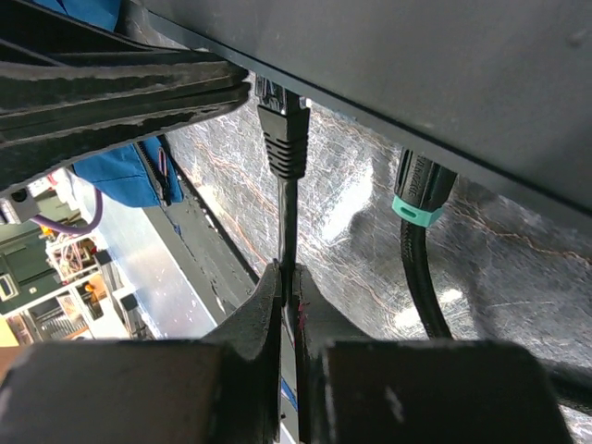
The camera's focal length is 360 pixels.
The spot at <181, 106> sits 8.3 cm from the camera.
The spot at <309, 228> sits 16.3 cm from the camera.
The spot at <61, 30> sits 9.8 cm from the camera.
The spot at <552, 357> has a depth from the camera of 9.9 cm.
In this photo, of the spot at <157, 192> and the spot at <524, 27>, the one closer to the camera is the spot at <524, 27>.
